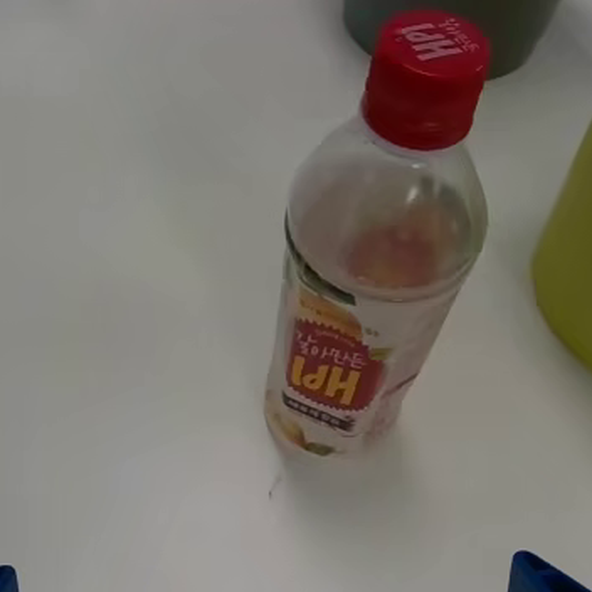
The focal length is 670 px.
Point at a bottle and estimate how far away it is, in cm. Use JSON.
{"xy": [377, 236], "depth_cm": 19.8}
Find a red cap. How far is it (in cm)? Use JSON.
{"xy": [426, 78], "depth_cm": 16.2}
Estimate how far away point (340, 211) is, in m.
0.200
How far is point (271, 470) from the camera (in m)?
0.326
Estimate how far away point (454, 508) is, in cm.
32.3
